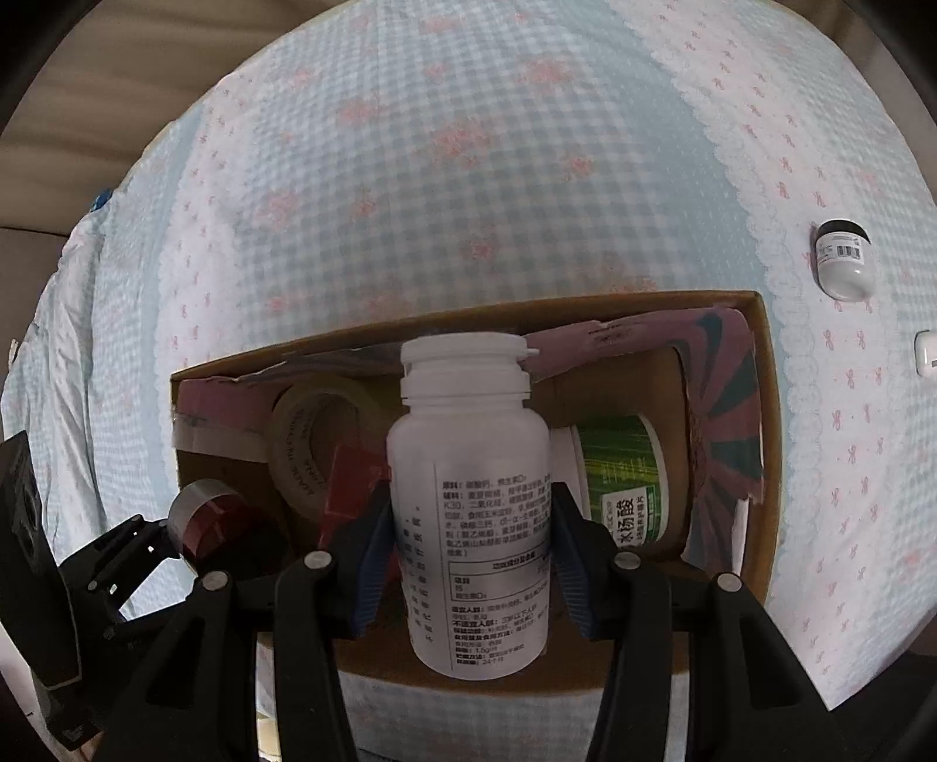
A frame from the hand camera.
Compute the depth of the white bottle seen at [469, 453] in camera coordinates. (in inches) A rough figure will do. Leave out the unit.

3

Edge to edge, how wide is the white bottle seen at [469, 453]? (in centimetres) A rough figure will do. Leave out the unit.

4

